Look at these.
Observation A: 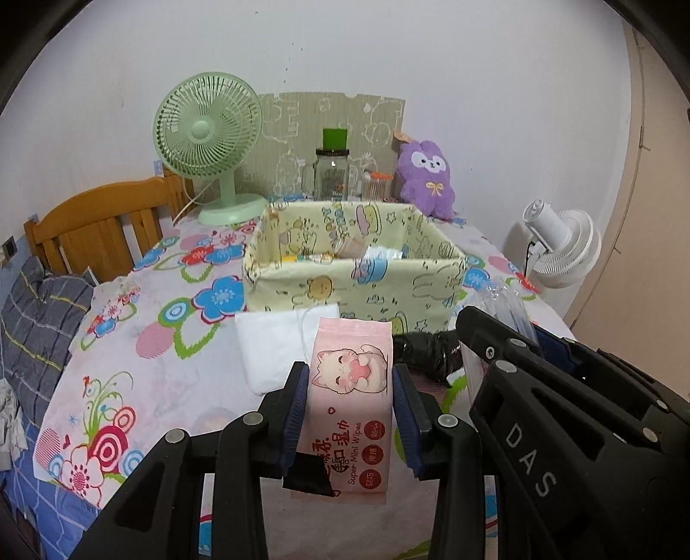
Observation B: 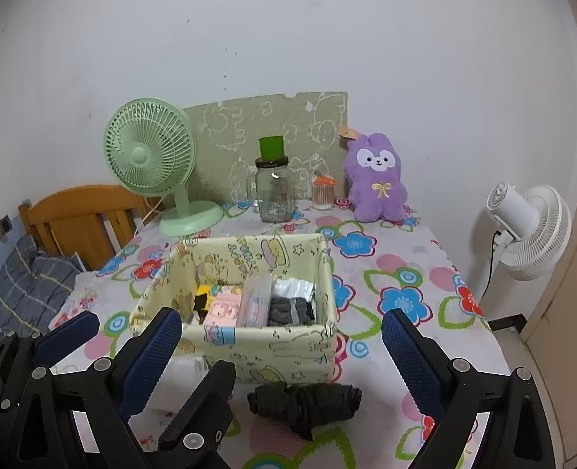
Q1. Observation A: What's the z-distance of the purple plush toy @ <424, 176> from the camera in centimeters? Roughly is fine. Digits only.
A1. 54

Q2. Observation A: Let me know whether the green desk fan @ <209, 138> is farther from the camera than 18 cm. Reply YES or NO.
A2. YES

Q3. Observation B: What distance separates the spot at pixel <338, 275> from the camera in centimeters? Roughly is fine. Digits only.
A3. 39

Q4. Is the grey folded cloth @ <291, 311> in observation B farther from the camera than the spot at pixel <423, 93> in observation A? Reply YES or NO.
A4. NO

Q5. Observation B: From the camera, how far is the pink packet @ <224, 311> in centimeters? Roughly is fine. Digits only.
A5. 29

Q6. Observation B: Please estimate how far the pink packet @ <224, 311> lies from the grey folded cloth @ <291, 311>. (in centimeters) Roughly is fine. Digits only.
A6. 8

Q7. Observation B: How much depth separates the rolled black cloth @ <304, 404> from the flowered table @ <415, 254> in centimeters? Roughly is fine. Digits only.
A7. 23

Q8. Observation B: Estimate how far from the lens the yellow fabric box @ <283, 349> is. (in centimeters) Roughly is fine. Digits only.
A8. 20

